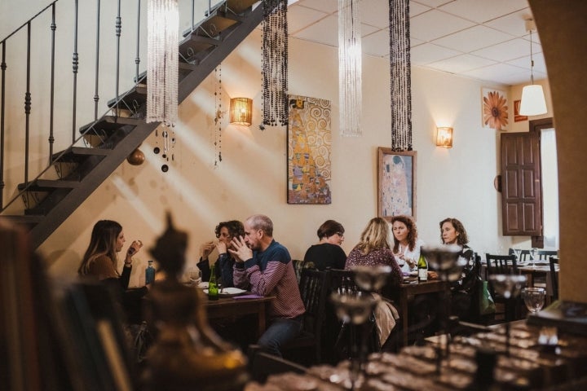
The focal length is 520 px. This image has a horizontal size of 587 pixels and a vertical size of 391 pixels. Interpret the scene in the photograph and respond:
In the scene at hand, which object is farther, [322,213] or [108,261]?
[322,213]

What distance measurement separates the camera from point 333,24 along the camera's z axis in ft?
19.1

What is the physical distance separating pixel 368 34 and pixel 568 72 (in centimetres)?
424

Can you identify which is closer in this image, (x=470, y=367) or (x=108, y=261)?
(x=470, y=367)

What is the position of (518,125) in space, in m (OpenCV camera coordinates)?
(3.64, -1.13, 8.47)

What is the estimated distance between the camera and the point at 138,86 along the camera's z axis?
174 inches

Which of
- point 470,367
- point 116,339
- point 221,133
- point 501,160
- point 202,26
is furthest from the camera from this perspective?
point 501,160

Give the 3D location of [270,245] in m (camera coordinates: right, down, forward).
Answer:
(-0.18, 0.39, 4.02)

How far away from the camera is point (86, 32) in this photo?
4.97m

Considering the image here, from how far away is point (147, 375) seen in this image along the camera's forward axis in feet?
2.99

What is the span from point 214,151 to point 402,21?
2326 millimetres

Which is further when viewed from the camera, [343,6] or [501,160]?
[501,160]

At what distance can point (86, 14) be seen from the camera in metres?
4.99

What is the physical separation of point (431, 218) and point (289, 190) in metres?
2.46

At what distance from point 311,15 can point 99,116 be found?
95.8 inches

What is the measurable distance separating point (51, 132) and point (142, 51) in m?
1.42

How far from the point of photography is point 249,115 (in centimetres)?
576

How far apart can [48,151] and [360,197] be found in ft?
12.3

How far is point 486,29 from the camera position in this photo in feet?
19.9

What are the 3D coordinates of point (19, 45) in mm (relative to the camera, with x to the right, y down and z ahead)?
(-2414, -1327, 4609)

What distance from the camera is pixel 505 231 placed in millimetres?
8227

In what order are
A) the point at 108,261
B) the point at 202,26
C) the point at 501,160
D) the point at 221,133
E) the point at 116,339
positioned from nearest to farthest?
the point at 116,339 → the point at 108,261 → the point at 202,26 → the point at 221,133 → the point at 501,160

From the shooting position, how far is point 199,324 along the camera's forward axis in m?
0.98
